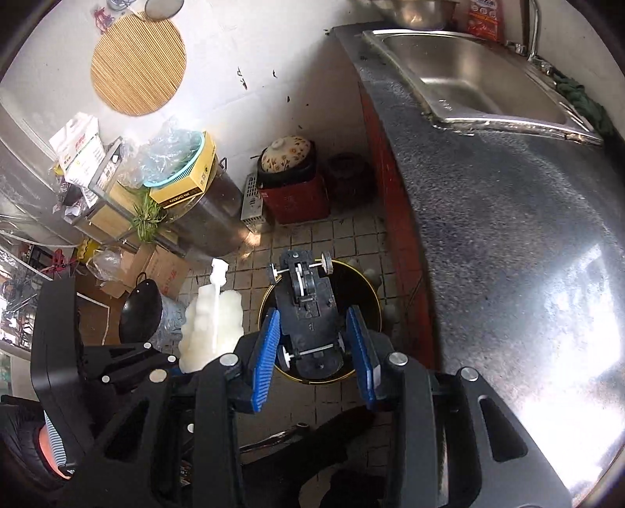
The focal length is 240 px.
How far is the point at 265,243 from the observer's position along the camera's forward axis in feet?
3.811

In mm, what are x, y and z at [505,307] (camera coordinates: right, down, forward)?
(141, 38, 133)

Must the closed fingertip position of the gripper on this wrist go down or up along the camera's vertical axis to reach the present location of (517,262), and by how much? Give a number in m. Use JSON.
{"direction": "up", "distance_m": 0.031}

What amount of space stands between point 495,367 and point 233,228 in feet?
3.705

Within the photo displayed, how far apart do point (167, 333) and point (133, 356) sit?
0.890m

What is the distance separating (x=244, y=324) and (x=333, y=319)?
0.978 metres

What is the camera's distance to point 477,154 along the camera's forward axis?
189mm

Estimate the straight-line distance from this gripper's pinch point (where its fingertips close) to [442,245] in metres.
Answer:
0.113

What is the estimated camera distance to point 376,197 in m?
1.089

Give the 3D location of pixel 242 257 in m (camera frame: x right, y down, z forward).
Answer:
(-0.362, 0.008, 1.163)

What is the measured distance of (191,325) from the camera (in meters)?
0.169

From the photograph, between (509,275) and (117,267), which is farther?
(117,267)

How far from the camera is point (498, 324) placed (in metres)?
0.130

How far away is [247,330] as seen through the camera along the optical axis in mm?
992

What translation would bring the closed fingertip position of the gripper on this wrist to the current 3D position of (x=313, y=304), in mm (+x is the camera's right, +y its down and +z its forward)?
(-2, -11, -3)

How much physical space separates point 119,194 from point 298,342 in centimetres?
115.1

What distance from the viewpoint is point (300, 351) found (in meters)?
0.117

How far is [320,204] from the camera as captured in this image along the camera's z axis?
103.6cm

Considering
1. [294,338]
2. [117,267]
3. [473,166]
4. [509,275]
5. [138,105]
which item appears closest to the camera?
[294,338]

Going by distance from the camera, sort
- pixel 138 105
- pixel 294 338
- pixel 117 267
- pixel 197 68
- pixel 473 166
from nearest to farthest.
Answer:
pixel 294 338 → pixel 473 166 → pixel 197 68 → pixel 138 105 → pixel 117 267

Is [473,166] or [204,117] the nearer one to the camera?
[473,166]

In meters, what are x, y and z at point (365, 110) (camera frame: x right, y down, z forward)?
(0.191, -0.553, 0.778)

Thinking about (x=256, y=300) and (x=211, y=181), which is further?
(x=256, y=300)

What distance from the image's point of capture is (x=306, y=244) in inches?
43.31

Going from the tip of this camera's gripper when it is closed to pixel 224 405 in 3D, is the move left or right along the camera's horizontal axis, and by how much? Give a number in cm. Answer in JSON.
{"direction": "left", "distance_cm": 2.7}

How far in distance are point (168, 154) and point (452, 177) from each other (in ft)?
2.821

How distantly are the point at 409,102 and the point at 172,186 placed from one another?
85.5cm
